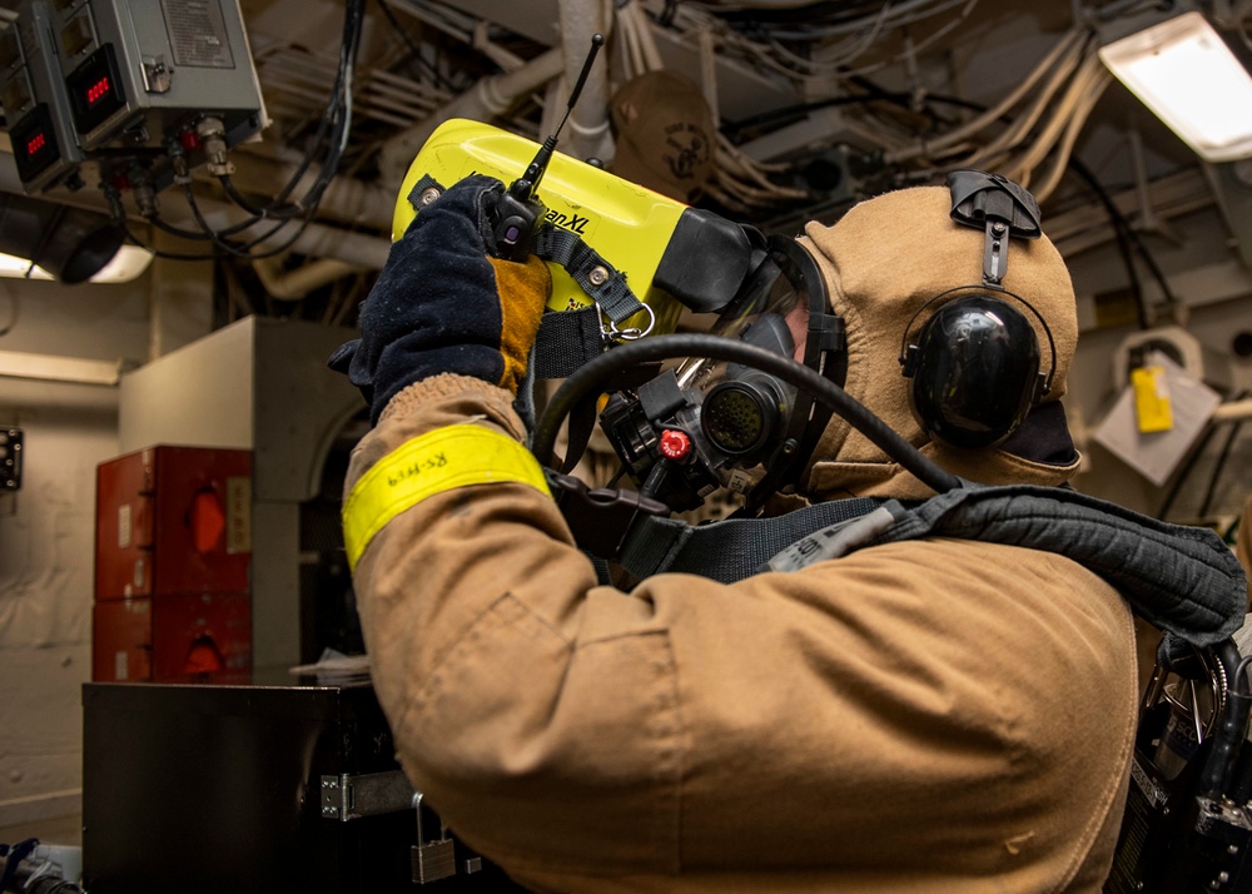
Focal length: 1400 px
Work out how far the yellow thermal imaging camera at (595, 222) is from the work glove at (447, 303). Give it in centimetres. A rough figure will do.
Somewhere around 19 centimetres.
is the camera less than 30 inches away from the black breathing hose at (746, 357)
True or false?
False
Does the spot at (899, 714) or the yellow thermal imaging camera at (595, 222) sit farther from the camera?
The yellow thermal imaging camera at (595, 222), it's more distant.
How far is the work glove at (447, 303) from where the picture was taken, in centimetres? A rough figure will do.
Maybe 103 centimetres.
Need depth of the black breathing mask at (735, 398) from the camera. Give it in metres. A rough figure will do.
1.10 metres, roughly.
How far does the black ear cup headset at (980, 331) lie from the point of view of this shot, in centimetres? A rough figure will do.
It's 104 centimetres away.
